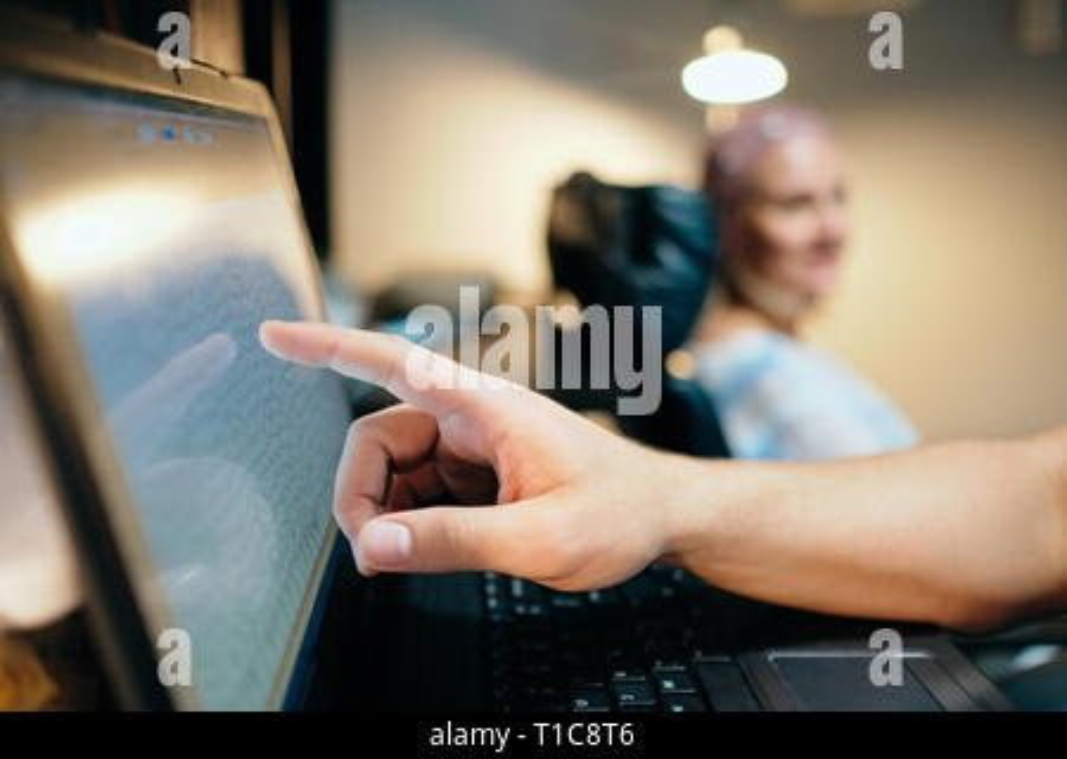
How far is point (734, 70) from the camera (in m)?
1.32
